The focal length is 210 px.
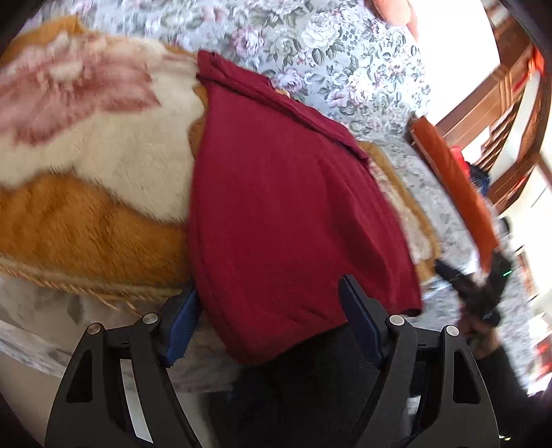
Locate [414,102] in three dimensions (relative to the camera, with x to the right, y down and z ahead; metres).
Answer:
(0.563, -0.491, 0.603)

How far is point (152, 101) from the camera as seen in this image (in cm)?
14.1

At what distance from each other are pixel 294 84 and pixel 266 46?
13.0cm

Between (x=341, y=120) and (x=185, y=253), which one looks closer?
(x=185, y=253)

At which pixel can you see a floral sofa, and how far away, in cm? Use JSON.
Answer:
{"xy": [338, 62], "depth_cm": 45.4}

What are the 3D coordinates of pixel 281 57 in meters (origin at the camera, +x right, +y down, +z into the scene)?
(0.020, -0.406, 0.394)

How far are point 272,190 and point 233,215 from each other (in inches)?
1.91

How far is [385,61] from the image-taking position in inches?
18.81

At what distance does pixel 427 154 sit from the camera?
0.594 metres

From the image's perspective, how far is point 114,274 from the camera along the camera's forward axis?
8.0 centimetres

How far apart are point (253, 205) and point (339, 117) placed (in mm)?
562

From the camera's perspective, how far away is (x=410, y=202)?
1.605 feet

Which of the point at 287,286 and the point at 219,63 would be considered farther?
the point at 219,63

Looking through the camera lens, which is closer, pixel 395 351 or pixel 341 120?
pixel 395 351

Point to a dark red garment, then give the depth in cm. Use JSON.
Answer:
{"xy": [290, 207], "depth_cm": 16.7}

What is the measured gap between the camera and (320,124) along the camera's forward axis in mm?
360

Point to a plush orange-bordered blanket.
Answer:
[86,221]

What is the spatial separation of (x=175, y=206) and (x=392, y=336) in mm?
127

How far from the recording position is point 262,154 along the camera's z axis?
188mm

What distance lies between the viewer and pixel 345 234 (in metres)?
0.184
